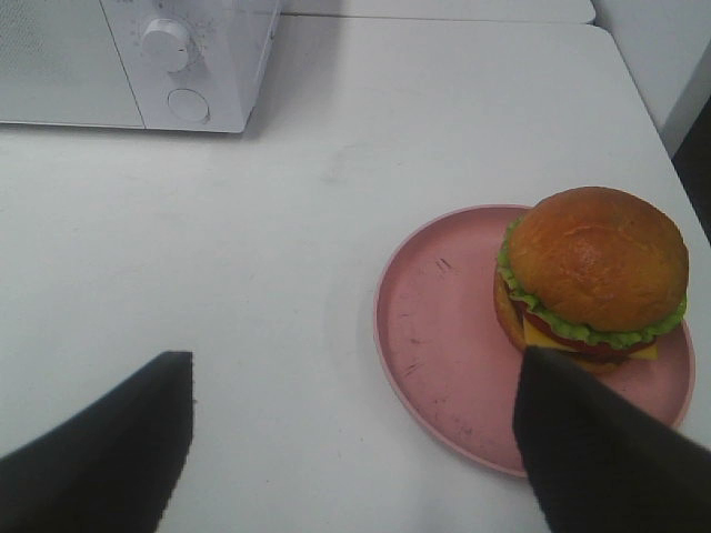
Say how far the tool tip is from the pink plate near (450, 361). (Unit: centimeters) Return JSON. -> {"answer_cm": 26.9}
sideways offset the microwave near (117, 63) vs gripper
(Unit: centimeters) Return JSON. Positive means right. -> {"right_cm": -19.1}
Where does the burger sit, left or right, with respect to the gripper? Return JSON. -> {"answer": "right"}
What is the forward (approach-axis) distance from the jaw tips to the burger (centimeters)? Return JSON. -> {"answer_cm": 18.2}
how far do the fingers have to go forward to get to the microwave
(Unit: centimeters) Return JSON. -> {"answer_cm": 39.4}
